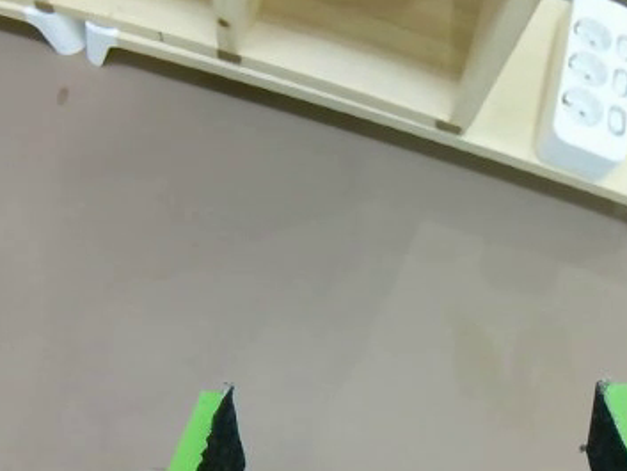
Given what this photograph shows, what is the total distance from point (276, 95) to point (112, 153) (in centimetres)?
15.5

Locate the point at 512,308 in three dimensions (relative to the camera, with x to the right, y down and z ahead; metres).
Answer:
(0.165, 0.062, 0.518)

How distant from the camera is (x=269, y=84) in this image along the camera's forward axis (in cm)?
53.0

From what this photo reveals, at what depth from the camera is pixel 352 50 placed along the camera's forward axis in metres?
0.514

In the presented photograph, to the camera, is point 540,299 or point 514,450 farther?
point 540,299

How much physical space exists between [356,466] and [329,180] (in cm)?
23.7

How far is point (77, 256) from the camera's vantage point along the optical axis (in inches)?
20.31

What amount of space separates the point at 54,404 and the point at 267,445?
0.173 meters

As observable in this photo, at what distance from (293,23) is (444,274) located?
24.4 centimetres

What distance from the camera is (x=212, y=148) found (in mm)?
553

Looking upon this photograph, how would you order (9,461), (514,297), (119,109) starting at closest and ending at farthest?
(9,461) < (514,297) < (119,109)

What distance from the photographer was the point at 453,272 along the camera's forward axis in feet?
1.728

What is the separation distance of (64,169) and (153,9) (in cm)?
15.8

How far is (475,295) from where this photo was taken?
52.0cm

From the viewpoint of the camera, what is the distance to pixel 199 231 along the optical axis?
0.528 meters

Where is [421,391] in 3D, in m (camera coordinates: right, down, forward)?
(0.083, 0.123, 0.492)

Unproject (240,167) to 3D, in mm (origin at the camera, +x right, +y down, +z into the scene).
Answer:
(-63, -57, 548)

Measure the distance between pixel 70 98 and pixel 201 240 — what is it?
0.631ft

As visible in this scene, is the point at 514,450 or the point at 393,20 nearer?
the point at 514,450

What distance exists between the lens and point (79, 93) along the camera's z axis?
566 millimetres

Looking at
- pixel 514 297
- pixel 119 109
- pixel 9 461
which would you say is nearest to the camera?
pixel 9 461

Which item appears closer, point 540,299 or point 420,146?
point 540,299

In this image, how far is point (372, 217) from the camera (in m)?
0.539
